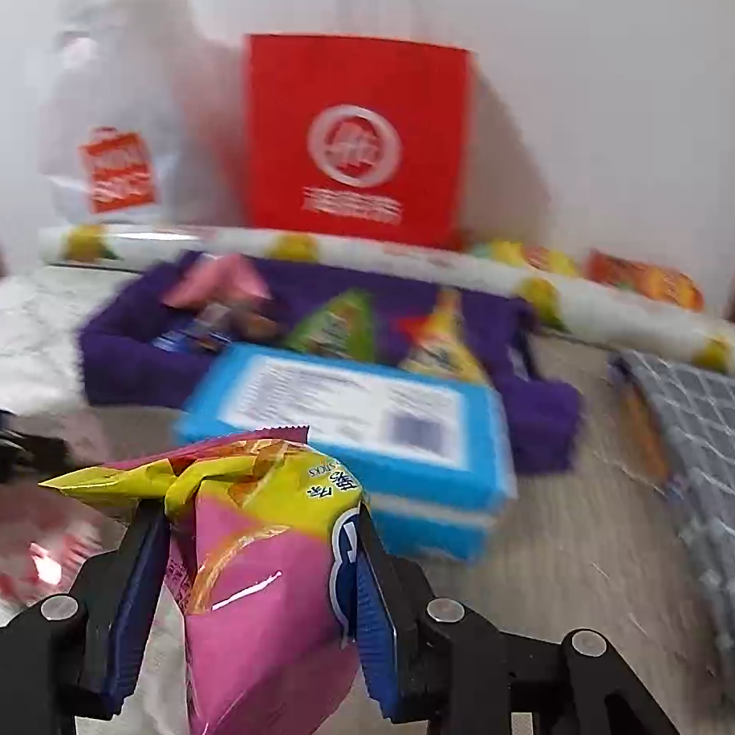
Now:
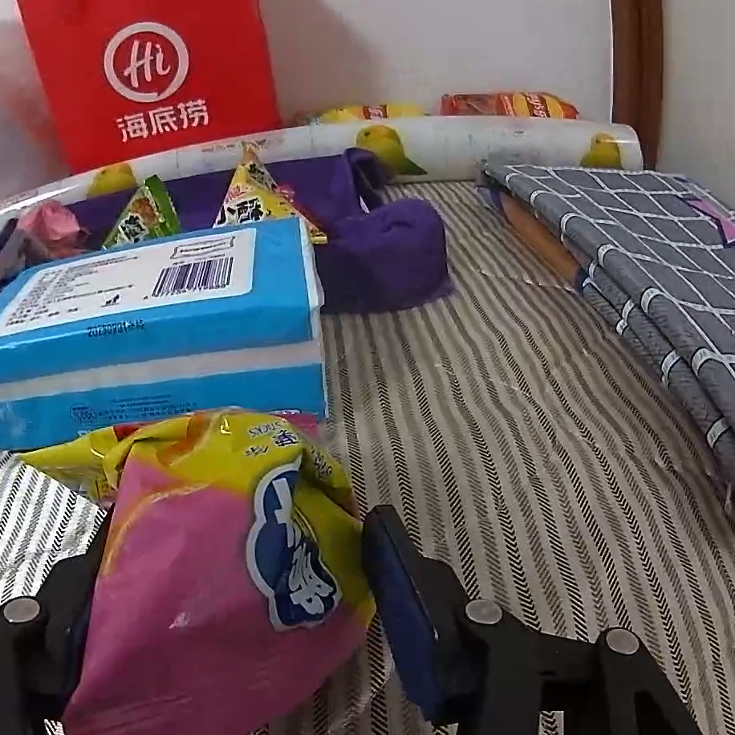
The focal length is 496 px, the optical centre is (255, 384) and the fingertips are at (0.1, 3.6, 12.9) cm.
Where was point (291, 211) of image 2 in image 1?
[477, 371]
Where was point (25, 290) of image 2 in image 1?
[252, 377]
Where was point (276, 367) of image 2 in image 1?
[453, 522]
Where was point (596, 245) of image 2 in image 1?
[689, 465]
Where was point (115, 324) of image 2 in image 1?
[351, 457]
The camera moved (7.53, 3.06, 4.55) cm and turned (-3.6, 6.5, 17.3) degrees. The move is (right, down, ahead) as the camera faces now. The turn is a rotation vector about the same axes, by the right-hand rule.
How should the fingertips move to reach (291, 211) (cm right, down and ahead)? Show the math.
Same point in image 1: (477, 371)
Lens distortion: too large to triangulate
Estimated depth ≈ 25.6 cm
Right of the camera ≈ 2.0 cm
Down from the camera ≈ -9.3 cm
Offset = (right, down, depth) - fingertips = (2.0, -9.3, 25.6) - (0.1, 3.6, 12.9) = (1.9, -12.9, 12.7) cm
Would closing now pinch that exact spot? no
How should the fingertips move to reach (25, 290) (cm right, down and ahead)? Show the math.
Same point in image 1: (252, 377)
Lens distortion: too large to triangulate
Estimated depth ≈ 22.1 cm
Right of the camera ≈ -11.3 cm
Down from the camera ≈ -4.6 cm
Offset = (right, down, depth) - fingertips = (-11.3, -4.6, 22.1) - (0.1, 3.6, 12.9) = (-11.4, -8.2, 9.2) cm
Would closing now pinch that exact spot? no
